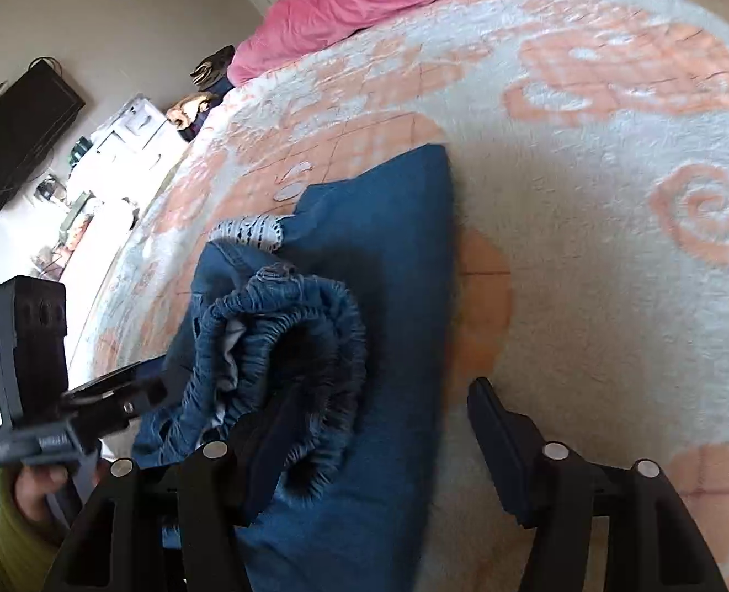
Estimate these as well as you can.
Operator: Who's farther from the camera here, the surface at (336, 244) or the surface at (357, 374)?
[A] the surface at (357, 374)
[B] the surface at (336, 244)
Robot: [B]
Operator: How far off is the surface at (385, 318) from whoever took this picture?
[A] 0.103 m
[B] 0.153 m
Robot: [B]
Operator: depth of the surface at (248, 235)
[A] 0.383 m
[B] 0.062 m
[C] 0.114 m
[D] 0.209 m
Robot: [D]
Operator: camera to the surface at (549, 157) longer than camera to the surface at (149, 161)?
[A] No
[B] Yes
Robot: [A]
